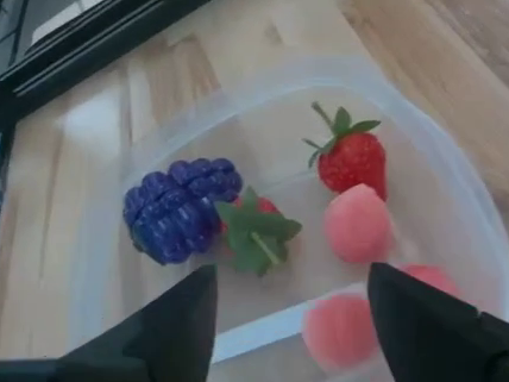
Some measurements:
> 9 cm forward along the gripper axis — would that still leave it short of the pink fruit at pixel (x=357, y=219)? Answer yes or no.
no
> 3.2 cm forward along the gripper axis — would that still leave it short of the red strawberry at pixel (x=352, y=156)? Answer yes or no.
yes
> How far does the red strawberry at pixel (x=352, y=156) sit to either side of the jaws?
0.030 m right, more or less.
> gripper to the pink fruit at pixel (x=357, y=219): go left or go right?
The answer is right.
